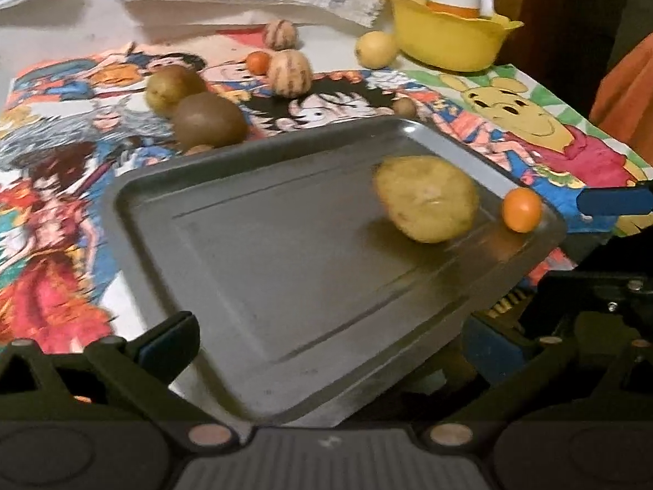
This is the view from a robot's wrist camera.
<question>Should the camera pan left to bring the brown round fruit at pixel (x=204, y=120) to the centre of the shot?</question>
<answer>yes</answer>
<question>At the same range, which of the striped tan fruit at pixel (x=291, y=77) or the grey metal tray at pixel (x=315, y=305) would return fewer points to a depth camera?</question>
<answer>the striped tan fruit</answer>
